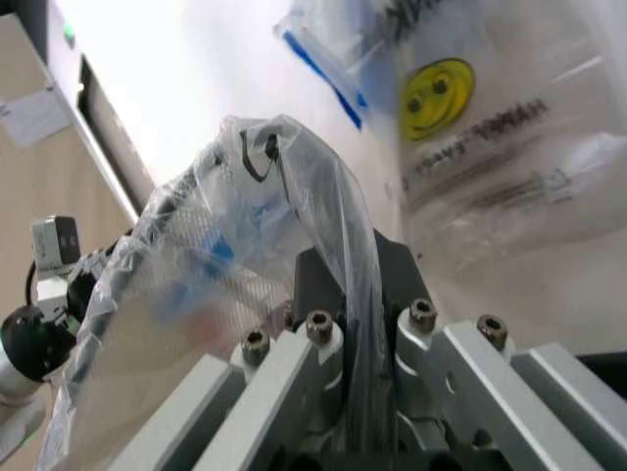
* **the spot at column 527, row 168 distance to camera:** 35.0 centimetres
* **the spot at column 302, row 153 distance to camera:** 13.4 centimetres
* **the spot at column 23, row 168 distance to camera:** 168.5 centimetres
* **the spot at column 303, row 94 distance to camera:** 50.9 centimetres
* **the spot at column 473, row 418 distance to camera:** 7.3 centimetres
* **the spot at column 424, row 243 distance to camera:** 45.6 centimetres
